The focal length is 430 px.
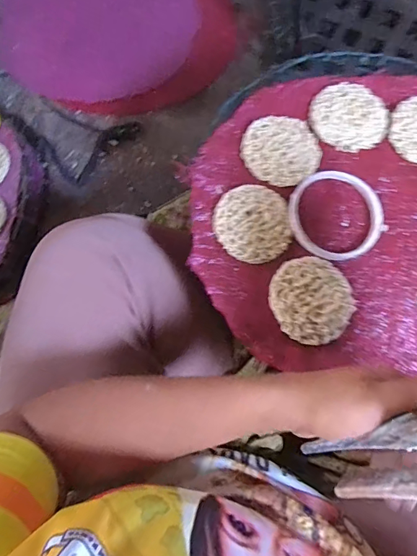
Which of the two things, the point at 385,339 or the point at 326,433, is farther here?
the point at 385,339

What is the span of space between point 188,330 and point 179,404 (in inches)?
4.40

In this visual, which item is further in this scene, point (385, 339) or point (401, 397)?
point (385, 339)

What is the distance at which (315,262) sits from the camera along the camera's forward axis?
41.3 cm

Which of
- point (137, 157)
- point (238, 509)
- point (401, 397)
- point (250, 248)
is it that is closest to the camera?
point (401, 397)

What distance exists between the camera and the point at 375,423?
29.1 centimetres

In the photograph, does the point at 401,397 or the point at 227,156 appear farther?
the point at 227,156

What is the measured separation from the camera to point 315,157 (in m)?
0.429

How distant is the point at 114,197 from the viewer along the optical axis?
643 mm

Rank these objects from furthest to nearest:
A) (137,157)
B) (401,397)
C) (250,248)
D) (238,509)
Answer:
(137,157) → (250,248) → (238,509) → (401,397)

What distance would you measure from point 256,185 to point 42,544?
1.064ft

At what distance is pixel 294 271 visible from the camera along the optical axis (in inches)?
16.06

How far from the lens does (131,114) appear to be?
65.3 cm

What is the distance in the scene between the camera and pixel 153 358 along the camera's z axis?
43.4 centimetres

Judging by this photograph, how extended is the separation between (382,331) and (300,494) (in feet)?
0.525

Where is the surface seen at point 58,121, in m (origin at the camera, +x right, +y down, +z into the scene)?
(-0.239, -0.251, 0.647)

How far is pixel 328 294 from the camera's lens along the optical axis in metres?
0.406

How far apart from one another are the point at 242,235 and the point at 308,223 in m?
0.066

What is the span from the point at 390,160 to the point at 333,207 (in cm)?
8.6

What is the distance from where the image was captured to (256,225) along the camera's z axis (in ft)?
1.353

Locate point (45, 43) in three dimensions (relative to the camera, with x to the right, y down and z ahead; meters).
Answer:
(-0.275, -0.396, 0.664)

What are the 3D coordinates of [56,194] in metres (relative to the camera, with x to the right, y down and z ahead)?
(-0.227, -0.125, 0.617)

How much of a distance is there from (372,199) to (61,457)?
1.161 feet
